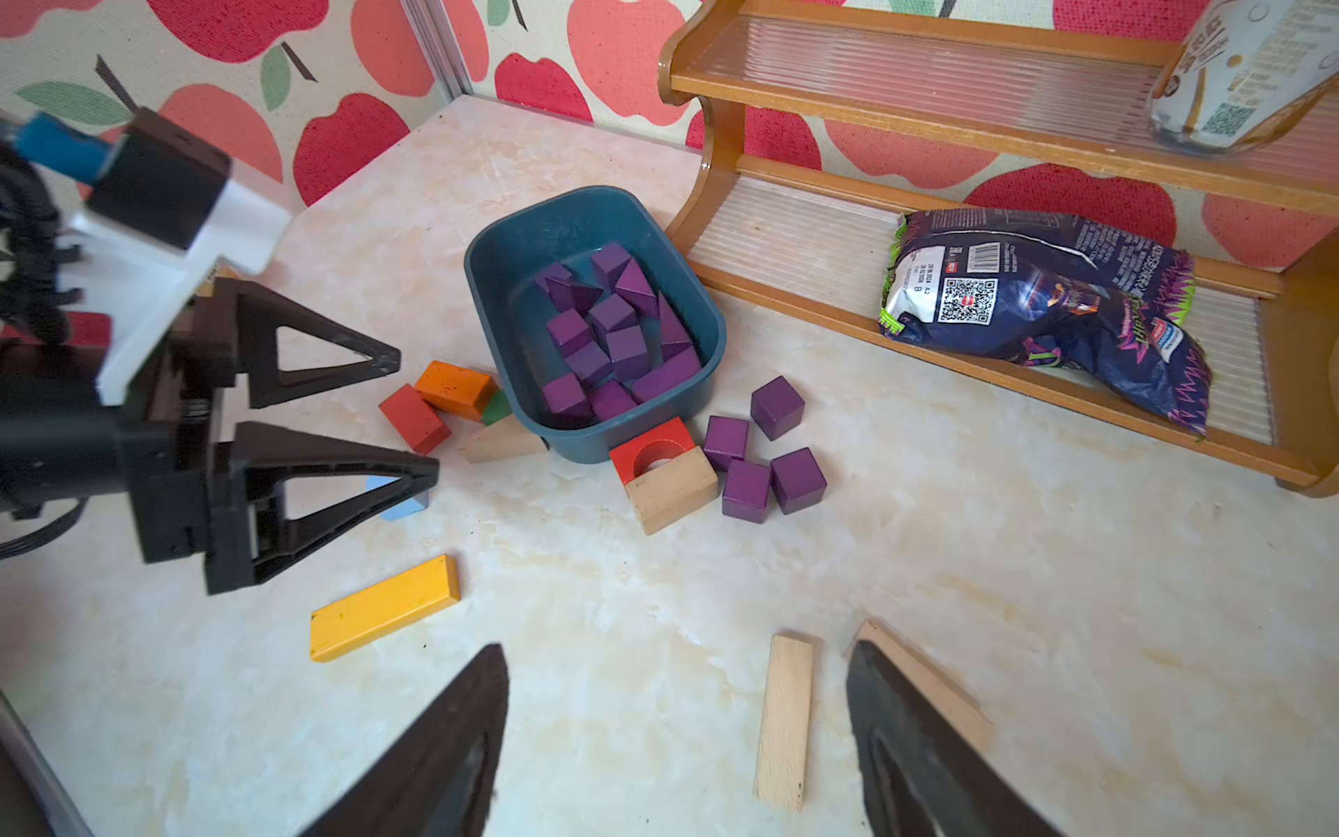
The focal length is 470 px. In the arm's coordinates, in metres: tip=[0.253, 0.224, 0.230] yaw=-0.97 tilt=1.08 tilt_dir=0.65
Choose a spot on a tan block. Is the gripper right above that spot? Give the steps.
Tan block: at (675, 492)
Spot straight below the gripper: (706, 728)
Error right in the image ≈ -0.017 m
Error up in the image ≈ 0.124 m
Image right, in the arm's axes = (cos(yaw), sin(yaw)) = (cos(-0.97), sin(-0.97)) = (0.565, -0.825)
Image up, in the arm's axes = (-sin(yaw), cos(yaw)) = (0.825, 0.565)
Move = error right · image right + error up · image up = -0.017 · (0.565, -0.825) + 0.124 · (0.825, 0.565) = (0.093, 0.084) m
New position = tip + move = (0.253, 0.224) + (0.093, 0.084) = (0.346, 0.308) m
Distance to move = √(0.093² + 0.084²) = 0.125 m
Lined up (within 0.02 m)? 0.125 ≥ 0.02, so no
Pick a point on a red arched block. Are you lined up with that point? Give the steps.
Red arched block: at (654, 453)
Spot straight below the gripper: (706, 728)
Error right in the image ≈ -0.033 m
Error up in the image ≈ 0.160 m
Image right, in the arm's axes = (cos(yaw), sin(yaw)) = (cos(-0.97), sin(-0.97)) = (0.565, -0.825)
Image up, in the arm's axes = (-sin(yaw), cos(yaw)) = (0.825, 0.565)
Move = error right · image right + error up · image up = -0.033 · (0.565, -0.825) + 0.160 · (0.825, 0.565) = (0.113, 0.118) m
New position = tip + move = (0.253, 0.224) + (0.113, 0.118) = (0.366, 0.342) m
Distance to move = √(0.113² + 0.118²) = 0.163 m
Lined up (within 0.02 m)? 0.163 ≥ 0.02, so no
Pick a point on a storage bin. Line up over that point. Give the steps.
Storage bin: at (580, 445)
Spot straight below the gripper: (706, 728)
Error right in the image ≈ -0.079 m
Error up in the image ≈ 0.148 m
Image right, in the arm's axes = (cos(yaw), sin(yaw)) = (cos(-0.97), sin(-0.97)) = (0.565, -0.825)
Image up, in the arm's axes = (-sin(yaw), cos(yaw)) = (0.825, 0.565)
Move = error right · image right + error up · image up = -0.079 · (0.565, -0.825) + 0.148 · (0.825, 0.565) = (0.077, 0.149) m
New position = tip + move = (0.253, 0.224) + (0.077, 0.149) = (0.330, 0.373) m
Distance to move = √(0.077² + 0.149²) = 0.168 m
Lined up before moving (within 0.02 m)? 0.168 ≥ 0.02, so no
